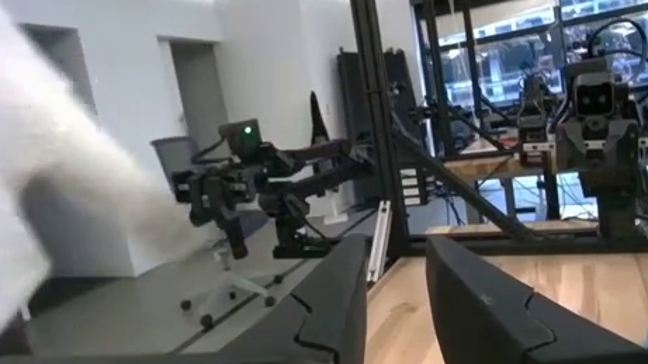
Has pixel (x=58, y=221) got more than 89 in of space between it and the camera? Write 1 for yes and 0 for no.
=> 1
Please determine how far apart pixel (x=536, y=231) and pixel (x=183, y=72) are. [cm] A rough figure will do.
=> 481 cm
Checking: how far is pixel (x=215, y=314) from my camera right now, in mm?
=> 3032 mm
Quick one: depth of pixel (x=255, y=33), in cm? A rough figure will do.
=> 505 cm
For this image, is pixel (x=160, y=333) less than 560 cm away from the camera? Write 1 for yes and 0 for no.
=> 1
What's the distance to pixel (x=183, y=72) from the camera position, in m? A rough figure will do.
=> 5.01 m
